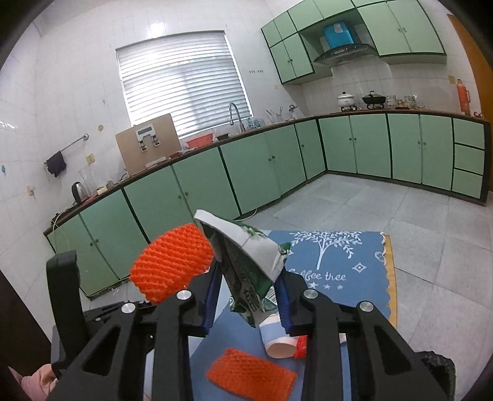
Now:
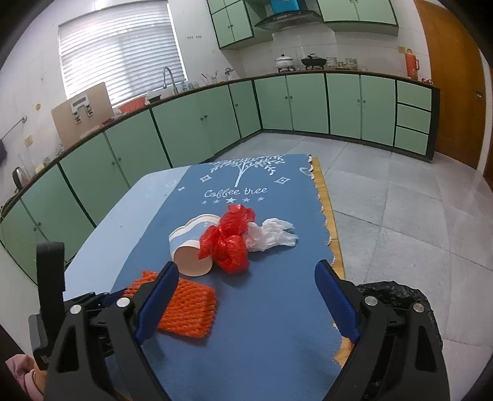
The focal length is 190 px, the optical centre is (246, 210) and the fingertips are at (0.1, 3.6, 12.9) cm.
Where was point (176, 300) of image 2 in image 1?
[261, 377]
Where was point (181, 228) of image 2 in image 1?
[271, 316]
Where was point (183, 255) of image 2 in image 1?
[278, 349]
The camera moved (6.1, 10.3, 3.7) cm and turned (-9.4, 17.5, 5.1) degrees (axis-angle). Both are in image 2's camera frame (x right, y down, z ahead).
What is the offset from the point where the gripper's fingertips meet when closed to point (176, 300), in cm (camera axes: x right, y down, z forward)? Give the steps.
Same point in image 1: (261, 377)
Lens distortion: too large to triangulate
Depth by eye ≈ 17.5 cm
Right of the camera ≈ -7.5 cm
Down from the camera ≈ 9.5 cm
From the fingertips = (right, down, depth) - fingertips = (-7.5, 9.5, 17.5) - (0.1, 3.6, 12.9) = (-7.6, 5.9, 4.6) cm
Between the fingers? no
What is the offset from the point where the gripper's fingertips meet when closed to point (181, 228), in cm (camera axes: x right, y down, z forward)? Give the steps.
Same point in image 1: (271, 316)
Lens distortion: too large to triangulate
Depth by eye ≈ 26.1 cm
Right of the camera ≈ -9.4 cm
Down from the camera ≈ 2.5 cm
From the fingertips = (right, down, depth) - fingertips = (-9.4, 2.5, 26.1) - (0.1, 3.6, 12.9) = (-9.5, -1.1, 13.2) cm
Between the fingers? no
